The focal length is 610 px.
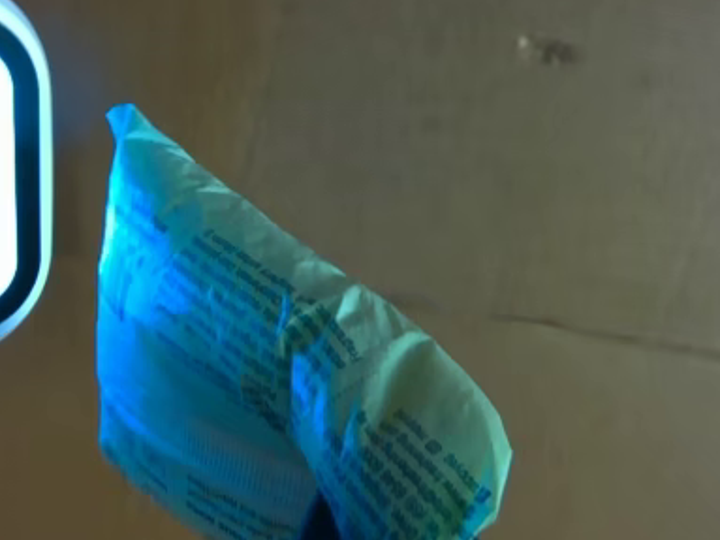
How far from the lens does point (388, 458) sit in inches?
2.98

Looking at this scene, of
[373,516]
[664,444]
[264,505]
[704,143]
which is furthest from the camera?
[664,444]

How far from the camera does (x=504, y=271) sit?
0.745 ft

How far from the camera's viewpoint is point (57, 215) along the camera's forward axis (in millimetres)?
234

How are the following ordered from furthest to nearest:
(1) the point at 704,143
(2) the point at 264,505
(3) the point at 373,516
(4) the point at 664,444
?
1. (4) the point at 664,444
2. (1) the point at 704,143
3. (2) the point at 264,505
4. (3) the point at 373,516

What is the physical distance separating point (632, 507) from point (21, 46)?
0.877 ft

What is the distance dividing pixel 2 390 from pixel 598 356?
244mm

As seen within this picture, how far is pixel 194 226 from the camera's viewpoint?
0.100m

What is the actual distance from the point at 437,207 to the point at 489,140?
30 millimetres

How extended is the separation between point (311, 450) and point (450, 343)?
15.9cm

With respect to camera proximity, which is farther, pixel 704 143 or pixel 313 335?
pixel 704 143

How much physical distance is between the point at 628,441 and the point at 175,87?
0.726ft

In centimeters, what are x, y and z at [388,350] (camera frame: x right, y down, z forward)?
(0.4, 1.1, 8.5)

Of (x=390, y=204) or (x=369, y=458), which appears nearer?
(x=369, y=458)

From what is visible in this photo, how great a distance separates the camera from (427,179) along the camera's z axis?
220mm

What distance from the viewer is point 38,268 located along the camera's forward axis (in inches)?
6.29

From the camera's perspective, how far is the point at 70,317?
0.810 ft

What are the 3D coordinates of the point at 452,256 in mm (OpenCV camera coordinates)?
(35, -5, 227)

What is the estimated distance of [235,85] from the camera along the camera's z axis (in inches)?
8.53

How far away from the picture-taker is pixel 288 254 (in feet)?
0.319

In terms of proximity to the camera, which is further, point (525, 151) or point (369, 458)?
point (525, 151)

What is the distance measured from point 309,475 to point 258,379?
0.017m

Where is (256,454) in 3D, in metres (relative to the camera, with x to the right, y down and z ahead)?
(-0.017, 0.030, 0.098)
